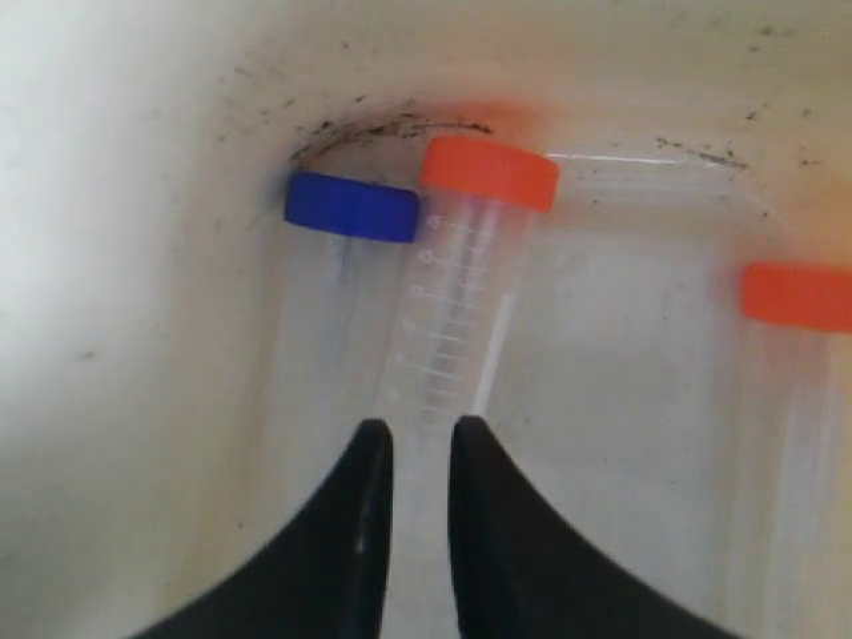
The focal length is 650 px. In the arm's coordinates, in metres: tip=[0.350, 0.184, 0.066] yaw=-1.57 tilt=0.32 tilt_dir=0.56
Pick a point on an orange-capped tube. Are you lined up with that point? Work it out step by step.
Orange-capped tube: pixel (459, 292)
Spot straight below the gripper: (456, 386)
Gap right in the image: about 0.001 m
Gap up in the image: about 0.026 m
Image right, in the arm's axes = (cos(yaw), sin(yaw)) = (cos(-1.57), sin(-1.57)) = (0.001, -1.000)
Image up, in the arm's axes = (-sin(yaw), cos(yaw)) = (1.000, 0.001)
Move = gap right * image right + gap up * image up = 0.001 * (0.001, -1.000) + 0.026 * (1.000, 0.001) = (0.026, -0.001) m
New position = tip + move = (0.350, 0.184) + (0.026, -0.001) = (0.376, 0.183) m
Distance to move = sqrt(0.026^2 + (-0.001)^2) = 0.026 m
Lined up (within 0.02 m)? 0.026 >= 0.02, so no
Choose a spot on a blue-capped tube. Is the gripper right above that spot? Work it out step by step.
Blue-capped tube: pixel (348, 205)
Spot straight below the gripper: (456, 386)
Gap right in the image: about -0.027 m
Gap up in the image: about 0.048 m
Image right, in the arm's axes = (cos(yaw), sin(yaw)) = (cos(-1.57), sin(-1.57)) = (0.001, -1.000)
Image up, in the arm's axes = (-sin(yaw), cos(yaw)) = (1.000, 0.001)
Move = gap right * image right + gap up * image up = -0.027 * (0.001, -1.000) + 0.048 * (1.000, 0.001) = (0.048, 0.027) m
New position = tip + move = (0.350, 0.184) + (0.048, 0.027) = (0.398, 0.211) m
Distance to move = sqrt(0.048^2 + 0.027^2) = 0.055 m
Lined up (within 0.02 m)? 0.055 >= 0.02, so no
